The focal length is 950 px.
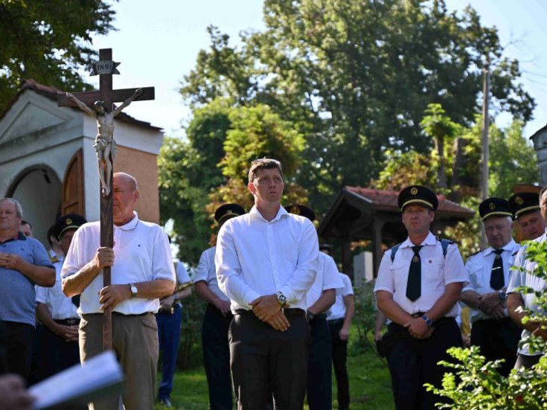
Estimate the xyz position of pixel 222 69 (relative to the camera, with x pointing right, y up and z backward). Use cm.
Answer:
(-270, 712, -4969)

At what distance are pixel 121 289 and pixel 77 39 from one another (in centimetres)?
1355

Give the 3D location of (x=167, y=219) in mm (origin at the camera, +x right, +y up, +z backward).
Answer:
(-4760, -666, -42278)

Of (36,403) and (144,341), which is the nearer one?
(36,403)

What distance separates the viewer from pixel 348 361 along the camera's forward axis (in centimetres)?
1605

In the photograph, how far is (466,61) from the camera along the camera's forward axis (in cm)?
4991

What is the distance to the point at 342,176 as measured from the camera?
156 ft

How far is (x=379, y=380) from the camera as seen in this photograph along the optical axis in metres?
14.0

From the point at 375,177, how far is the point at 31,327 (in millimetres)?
39997

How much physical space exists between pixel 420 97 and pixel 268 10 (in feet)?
35.5

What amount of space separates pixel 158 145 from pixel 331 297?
6515mm

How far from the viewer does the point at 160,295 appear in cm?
693

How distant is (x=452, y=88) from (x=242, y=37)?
1170 cm

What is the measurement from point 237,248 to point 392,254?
5.12 ft

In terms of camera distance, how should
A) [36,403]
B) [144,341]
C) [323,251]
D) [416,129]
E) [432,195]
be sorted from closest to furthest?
[36,403] → [144,341] → [432,195] → [323,251] → [416,129]

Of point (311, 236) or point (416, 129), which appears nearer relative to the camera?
point (311, 236)

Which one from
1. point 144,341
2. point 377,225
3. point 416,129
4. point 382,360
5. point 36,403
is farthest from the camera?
point 416,129

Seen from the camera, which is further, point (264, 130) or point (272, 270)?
point (264, 130)

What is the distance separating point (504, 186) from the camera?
160ft

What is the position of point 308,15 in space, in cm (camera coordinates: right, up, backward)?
(190, 1032, -5141)

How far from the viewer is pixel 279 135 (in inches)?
1072

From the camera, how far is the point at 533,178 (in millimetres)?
49980

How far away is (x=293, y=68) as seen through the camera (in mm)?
50251
